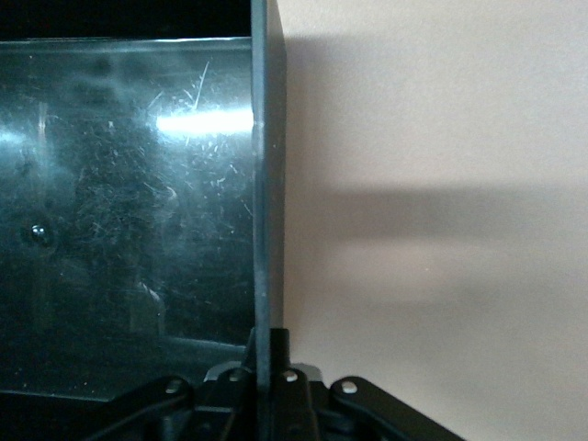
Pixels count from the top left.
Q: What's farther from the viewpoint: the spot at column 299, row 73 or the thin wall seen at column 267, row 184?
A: The spot at column 299, row 73
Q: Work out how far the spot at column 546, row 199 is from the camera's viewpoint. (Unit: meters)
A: ~0.189 m
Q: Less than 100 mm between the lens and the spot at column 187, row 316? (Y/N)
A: N
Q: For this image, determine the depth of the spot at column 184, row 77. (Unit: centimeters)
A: ~19.4 cm
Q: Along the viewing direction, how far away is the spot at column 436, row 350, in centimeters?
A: ~21.5 cm
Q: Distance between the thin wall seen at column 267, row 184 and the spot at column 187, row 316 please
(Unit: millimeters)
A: ~144 mm
